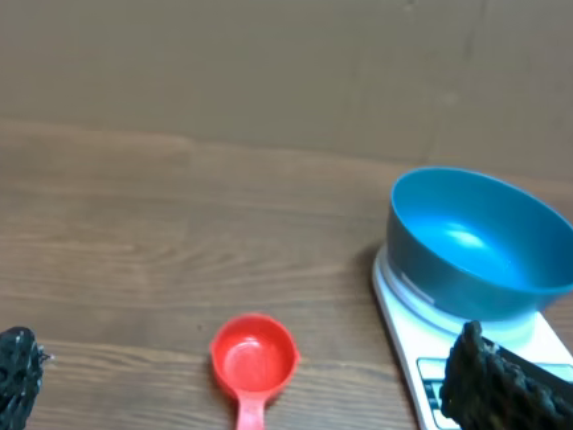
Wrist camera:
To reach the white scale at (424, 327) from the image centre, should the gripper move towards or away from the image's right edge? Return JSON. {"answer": "towards"}
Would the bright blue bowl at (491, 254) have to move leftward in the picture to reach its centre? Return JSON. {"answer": "yes"}
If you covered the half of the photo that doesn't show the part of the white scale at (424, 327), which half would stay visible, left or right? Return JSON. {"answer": "right"}
